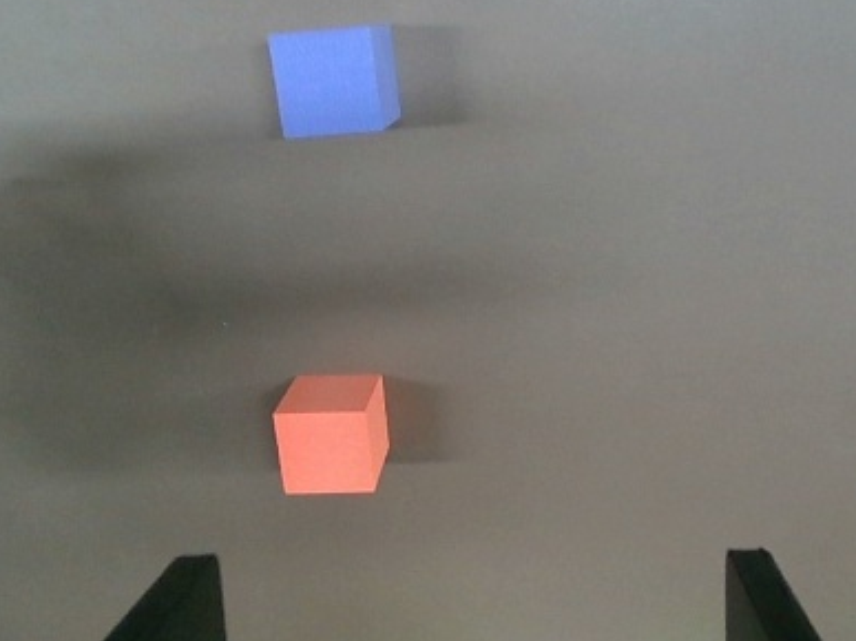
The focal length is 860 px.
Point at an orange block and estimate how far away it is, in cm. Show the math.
Location: (332, 418)
Edge pixels: (329, 375), (332, 490)
Span in pixels = sqrt((332 - 329)^2 + (490 - 375)^2) = 115 px
Real span: about 7.9 cm
Depth = focal length * real span / span in pixels = 860 * 7.9 / 115 = 59.1 cm
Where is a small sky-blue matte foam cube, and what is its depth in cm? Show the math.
Location: (337, 74)
Edge pixels: (277, 87), (394, 75)
Span in pixels = sqrt((394 - 277)^2 + (87 - 75)^2) = 118 px
Real span: about 6.8 cm
Depth = focal length * real span / span in pixels = 860 * 6.8 / 118 = 49.6 cm
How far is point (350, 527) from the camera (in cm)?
64.9
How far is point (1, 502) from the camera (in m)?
0.656
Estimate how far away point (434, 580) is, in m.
0.660
